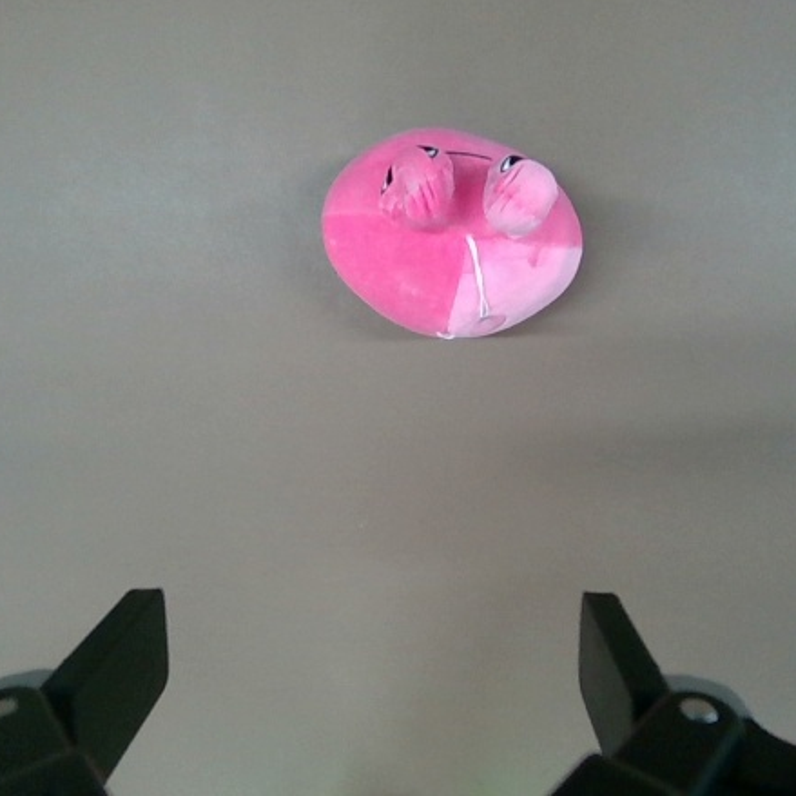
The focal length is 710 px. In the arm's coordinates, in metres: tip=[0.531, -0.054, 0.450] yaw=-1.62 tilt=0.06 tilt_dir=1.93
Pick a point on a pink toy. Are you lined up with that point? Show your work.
Pink toy: pixel (450, 229)
Where the gripper would land: (436, 381)
Gap right in the picture ~ 0.016 m
Gap up in the picture ~ 0.118 m
Picture right, in the arm's axes = (cos(yaw), sin(yaw)) = (cos(-1.62), sin(-1.62)) = (-0.049, -0.999)
Picture up, in the arm's axes = (-sin(yaw), cos(yaw)) = (0.999, -0.049)
Move = gap right * picture right + gap up * picture up = 0.016 * (-0.049, -0.999) + 0.118 * (0.999, -0.049) = (0.117, -0.022) m
Goal = tip + move = (0.531, -0.054) + (0.117, -0.022) = (0.648, -0.076) m
Distance to move = sqrt(0.117**2 + (-0.022)**2) = 0.119 m
Lined up (within 0.02 m)? 0.119 >= 0.02, so no
